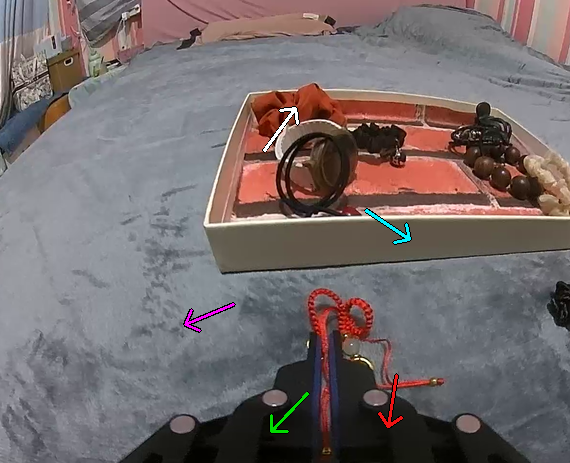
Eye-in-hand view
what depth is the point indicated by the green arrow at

Roughly 6.5 cm

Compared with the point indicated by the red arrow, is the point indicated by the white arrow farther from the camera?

Yes

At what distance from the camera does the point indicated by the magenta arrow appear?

Roughly 13.8 cm

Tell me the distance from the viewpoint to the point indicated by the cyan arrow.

Roughly 14.6 cm

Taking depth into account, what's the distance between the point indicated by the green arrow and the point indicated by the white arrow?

Roughly 24.1 cm

